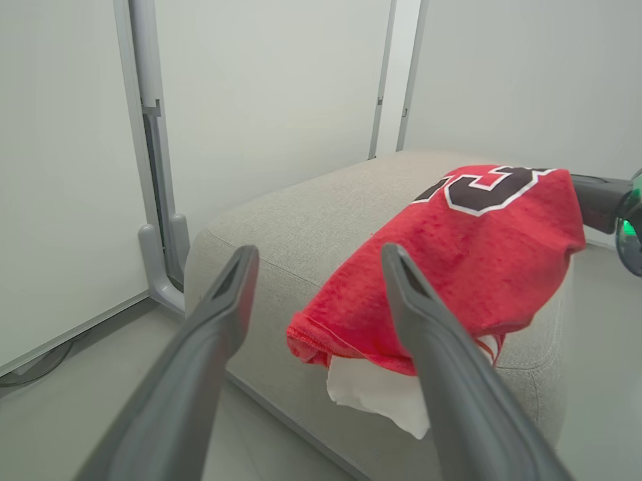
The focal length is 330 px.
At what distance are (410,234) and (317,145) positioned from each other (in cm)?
103.4

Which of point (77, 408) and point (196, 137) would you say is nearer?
point (77, 408)

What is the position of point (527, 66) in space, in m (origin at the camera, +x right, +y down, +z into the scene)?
(0.711, -0.599, 1.057)

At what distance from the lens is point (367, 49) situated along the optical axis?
1.220 metres

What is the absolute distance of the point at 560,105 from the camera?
1.048m

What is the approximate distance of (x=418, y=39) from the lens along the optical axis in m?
1.234

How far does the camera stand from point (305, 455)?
549 millimetres

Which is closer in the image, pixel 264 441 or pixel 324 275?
pixel 324 275

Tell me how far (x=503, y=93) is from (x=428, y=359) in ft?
4.458

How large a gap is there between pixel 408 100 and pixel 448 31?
28.9 cm

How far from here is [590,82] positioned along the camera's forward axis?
98.0 cm

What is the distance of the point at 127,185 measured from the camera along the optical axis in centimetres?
66.3

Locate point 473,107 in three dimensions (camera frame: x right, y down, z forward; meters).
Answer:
(0.588, -0.511, 1.210)

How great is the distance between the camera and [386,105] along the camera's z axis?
4.706 feet

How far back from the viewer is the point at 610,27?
90.0cm

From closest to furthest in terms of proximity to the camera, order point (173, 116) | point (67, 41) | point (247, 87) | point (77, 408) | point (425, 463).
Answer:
point (425, 463) < point (67, 41) < point (77, 408) < point (173, 116) < point (247, 87)

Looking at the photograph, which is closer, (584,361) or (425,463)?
(425,463)

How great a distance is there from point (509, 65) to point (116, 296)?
4.545 feet

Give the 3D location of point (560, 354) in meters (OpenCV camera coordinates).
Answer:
(0.255, 0.122, 0.335)

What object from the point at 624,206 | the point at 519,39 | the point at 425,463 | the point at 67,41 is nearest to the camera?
the point at 624,206

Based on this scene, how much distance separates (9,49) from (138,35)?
0.209 meters

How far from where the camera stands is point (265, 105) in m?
0.899

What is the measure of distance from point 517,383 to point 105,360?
30.21 inches
